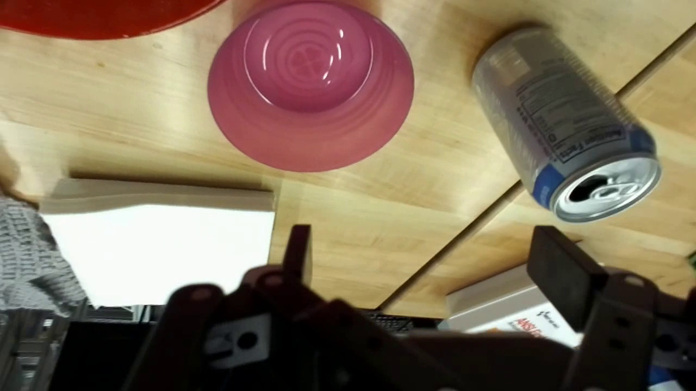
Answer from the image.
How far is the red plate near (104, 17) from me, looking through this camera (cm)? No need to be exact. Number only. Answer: 20
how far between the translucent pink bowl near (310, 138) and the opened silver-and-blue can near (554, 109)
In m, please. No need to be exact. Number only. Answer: 0.16
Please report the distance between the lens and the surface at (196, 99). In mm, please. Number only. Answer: 275
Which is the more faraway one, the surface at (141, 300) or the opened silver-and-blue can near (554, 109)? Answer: surface at (141, 300)
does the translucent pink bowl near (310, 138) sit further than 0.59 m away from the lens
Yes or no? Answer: no
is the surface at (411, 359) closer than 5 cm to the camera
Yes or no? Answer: no
